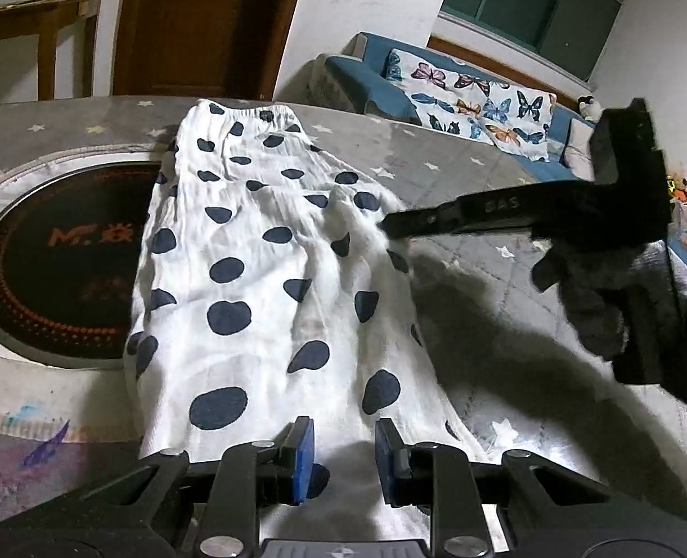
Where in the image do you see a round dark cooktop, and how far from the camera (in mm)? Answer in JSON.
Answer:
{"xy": [55, 262], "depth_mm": 232}

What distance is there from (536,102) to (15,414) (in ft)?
9.03

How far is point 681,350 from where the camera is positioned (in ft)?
0.71

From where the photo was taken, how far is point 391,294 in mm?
249

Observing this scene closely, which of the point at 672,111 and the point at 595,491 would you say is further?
the point at 672,111

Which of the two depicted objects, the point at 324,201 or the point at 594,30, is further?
the point at 594,30

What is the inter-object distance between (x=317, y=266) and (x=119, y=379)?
135 mm

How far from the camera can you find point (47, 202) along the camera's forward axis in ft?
0.91

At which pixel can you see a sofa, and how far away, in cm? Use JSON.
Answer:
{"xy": [471, 94], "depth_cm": 210.6}

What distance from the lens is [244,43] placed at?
80.99 inches

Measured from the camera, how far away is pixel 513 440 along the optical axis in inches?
8.48

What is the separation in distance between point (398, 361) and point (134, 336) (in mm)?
135

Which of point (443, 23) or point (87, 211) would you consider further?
point (443, 23)

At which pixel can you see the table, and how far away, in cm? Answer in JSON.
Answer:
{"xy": [483, 290], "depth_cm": 33.1}

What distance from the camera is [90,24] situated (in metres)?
1.53

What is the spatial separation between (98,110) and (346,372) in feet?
1.57

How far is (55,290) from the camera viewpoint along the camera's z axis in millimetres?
215

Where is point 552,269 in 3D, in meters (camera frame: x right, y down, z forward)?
(0.137, -0.010, 0.252)

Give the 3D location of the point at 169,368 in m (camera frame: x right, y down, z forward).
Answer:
(-0.076, 0.038, 0.168)

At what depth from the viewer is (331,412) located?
180 mm
